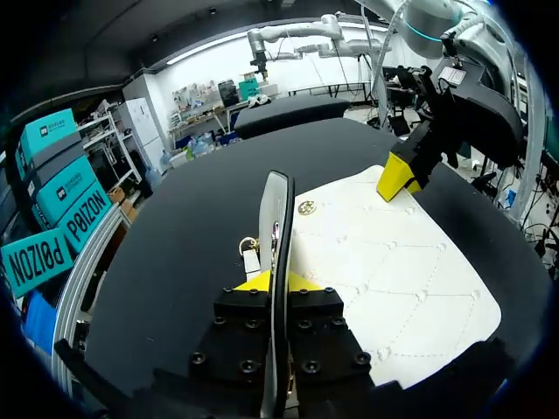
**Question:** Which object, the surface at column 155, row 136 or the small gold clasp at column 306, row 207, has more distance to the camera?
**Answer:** It would be the surface at column 155, row 136.

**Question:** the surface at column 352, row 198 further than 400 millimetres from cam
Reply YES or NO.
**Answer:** NO.

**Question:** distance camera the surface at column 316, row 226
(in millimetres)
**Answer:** It's about 164 millimetres away.

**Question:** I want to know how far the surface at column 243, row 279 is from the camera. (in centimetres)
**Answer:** Close to 18.7 centimetres.

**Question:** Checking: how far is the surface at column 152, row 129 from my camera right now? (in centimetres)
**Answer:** About 337.1 centimetres from the camera.

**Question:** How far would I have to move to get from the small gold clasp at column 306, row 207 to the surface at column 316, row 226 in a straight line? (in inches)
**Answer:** About 1.0 inches, straight-line.

